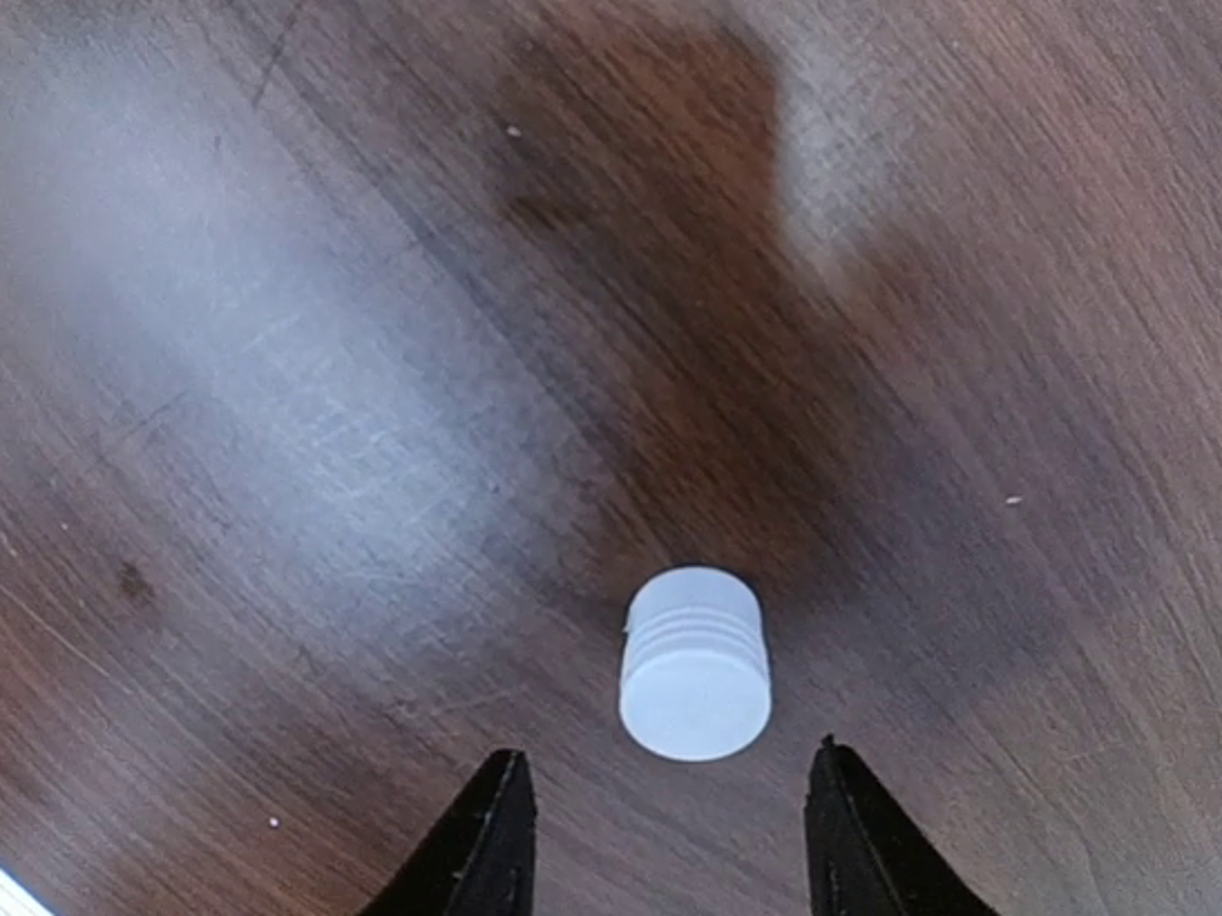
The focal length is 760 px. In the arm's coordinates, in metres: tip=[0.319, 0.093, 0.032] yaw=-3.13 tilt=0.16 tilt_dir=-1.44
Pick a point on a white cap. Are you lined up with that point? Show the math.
White cap: pixel (695, 689)
Spot straight below the gripper: (671, 775)
Error right in the picture ≈ 0.003 m
Error up in the picture ≈ 0.015 m
Picture right, in the arm's axes = (cos(yaw), sin(yaw)) = (cos(-3.13), sin(-3.13)) = (-1.000, -0.012)
Picture up, in the arm's axes = (-sin(yaw), cos(yaw)) = (0.012, -1.000)
Move = error right × picture right + error up × picture up = 0.003 × (-1.000, -0.012) + 0.015 × (0.012, -1.000) = (-0.003, -0.015) m
Target = tip + move = (0.319, 0.093) + (-0.003, -0.015) = (0.316, 0.078) m
Distance to move = √((-0.003)² + (-0.015)²) = 0.015 m
Lined up (within 0.02 m)? 0.015 < 0.02, so yes
